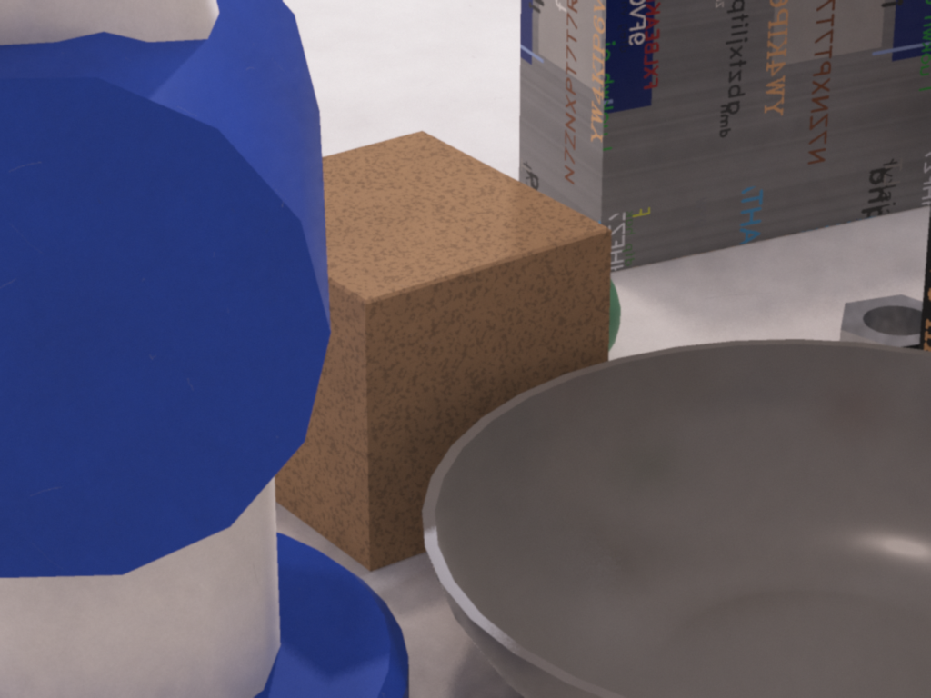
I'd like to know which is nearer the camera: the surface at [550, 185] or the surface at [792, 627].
The surface at [792, 627].
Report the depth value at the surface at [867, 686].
Roughly 0.670 meters.
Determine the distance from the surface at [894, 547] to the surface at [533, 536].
Roughly 0.096 meters.
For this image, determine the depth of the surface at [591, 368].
Roughly 0.726 meters.
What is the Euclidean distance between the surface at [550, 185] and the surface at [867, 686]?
Roughly 0.283 meters.
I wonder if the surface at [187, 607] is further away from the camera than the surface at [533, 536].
No.
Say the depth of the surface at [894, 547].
Roughly 0.721 meters.
